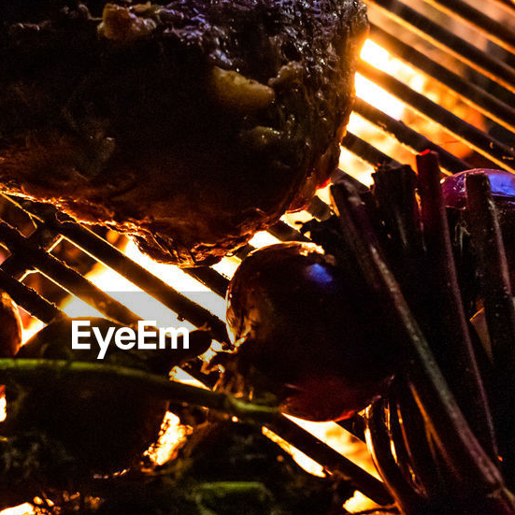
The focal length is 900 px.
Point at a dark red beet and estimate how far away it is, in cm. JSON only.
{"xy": [307, 333], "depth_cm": 33.4}
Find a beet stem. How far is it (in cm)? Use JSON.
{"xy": [423, 357], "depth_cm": 32.2}
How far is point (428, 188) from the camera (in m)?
0.340
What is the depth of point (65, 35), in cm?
33.0
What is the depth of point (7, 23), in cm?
33.1
